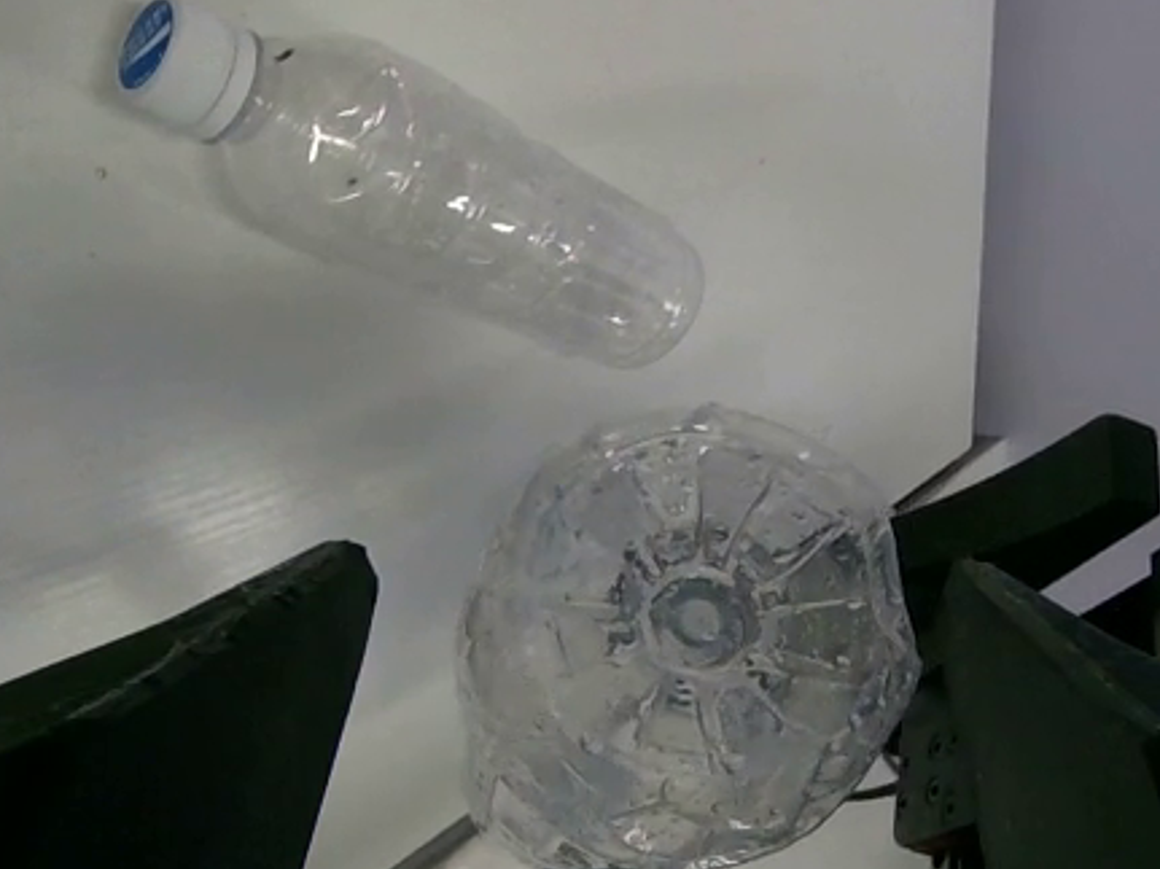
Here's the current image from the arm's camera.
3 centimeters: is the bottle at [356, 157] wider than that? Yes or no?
Yes

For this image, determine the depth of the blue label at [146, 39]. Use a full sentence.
Looking through the camera, the blue label at [146, 39] is about 26.4 centimeters away.

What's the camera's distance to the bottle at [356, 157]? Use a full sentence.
Along the camera's viewing axis, the bottle at [356, 157] is 34.4 centimeters out.

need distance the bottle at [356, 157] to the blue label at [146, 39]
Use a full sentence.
The actual distance between the bottle at [356, 157] and the blue label at [146, 39] is close to 8.5 centimeters.

